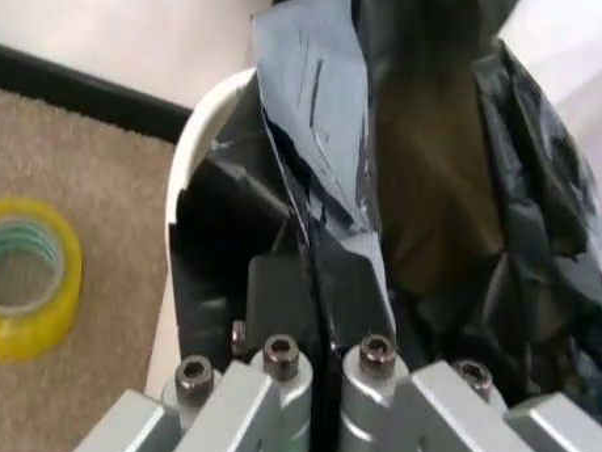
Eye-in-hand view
Prompt: How far into the scene is pixel <33, 347>, counting from the camera?
Options: 75.2 centimetres | 39.6 centimetres
Response: 39.6 centimetres

Prompt: Checking: how far is pixel <51, 63> from my camera right now?
Options: 51.6 centimetres | 200.6 centimetres | 127.5 centimetres | 81.1 centimetres
Response: 51.6 centimetres

Prompt: So how far away from us is pixel <13, 295> in this picture?
Options: 71.4 centimetres | 42.0 centimetres
Response: 42.0 centimetres

Prompt: What is the depth value of pixel <8, 222>?
Options: 26.0 centimetres | 41.2 centimetres
Response: 41.2 centimetres

Prompt: Depth estimate for pixel <154, 295>, please.
Options: 287.2 centimetres | 159.9 centimetres | 49.6 centimetres | 89.0 centimetres
Response: 49.6 centimetres

